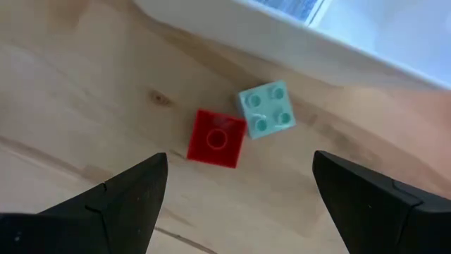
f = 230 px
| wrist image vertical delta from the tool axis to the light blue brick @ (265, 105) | up: 16 millimeters |
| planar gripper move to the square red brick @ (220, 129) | left: 13 millimeters, up: 3 millimeters |
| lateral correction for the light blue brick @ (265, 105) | right: 16 millimeters |
